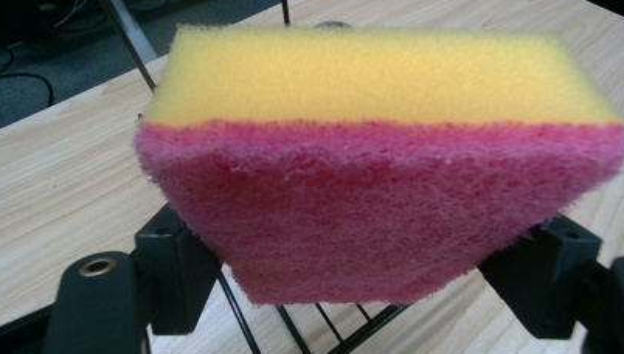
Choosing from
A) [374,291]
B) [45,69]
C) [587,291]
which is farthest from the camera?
[45,69]

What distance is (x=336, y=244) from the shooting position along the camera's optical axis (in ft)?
0.209

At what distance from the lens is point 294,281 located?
9.0cm

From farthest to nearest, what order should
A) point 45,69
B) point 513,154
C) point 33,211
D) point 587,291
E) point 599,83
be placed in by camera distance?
1. point 45,69
2. point 599,83
3. point 33,211
4. point 587,291
5. point 513,154

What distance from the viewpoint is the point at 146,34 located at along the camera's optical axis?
59.18 inches

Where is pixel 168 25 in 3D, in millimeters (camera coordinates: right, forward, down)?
(-660, 1537, -696)

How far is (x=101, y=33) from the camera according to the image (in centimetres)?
152.9

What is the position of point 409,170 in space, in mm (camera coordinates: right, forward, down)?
(11, 39, -1)

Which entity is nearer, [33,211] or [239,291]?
[239,291]

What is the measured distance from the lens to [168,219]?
74 mm

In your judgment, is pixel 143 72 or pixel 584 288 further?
pixel 143 72

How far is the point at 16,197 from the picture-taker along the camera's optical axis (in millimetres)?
261

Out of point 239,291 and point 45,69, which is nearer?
point 239,291

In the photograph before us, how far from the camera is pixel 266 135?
37 mm

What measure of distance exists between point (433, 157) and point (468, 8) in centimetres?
40.4

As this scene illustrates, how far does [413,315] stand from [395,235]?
0.168m

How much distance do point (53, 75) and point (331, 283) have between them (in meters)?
1.747

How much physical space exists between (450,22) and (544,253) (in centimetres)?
34.8

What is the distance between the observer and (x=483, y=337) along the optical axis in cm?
19.5

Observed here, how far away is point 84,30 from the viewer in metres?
1.547

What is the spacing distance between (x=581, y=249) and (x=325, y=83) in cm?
6.2

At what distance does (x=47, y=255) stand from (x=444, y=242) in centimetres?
27.3

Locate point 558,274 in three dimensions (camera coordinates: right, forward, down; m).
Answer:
(0.049, 0.067, 0.020)
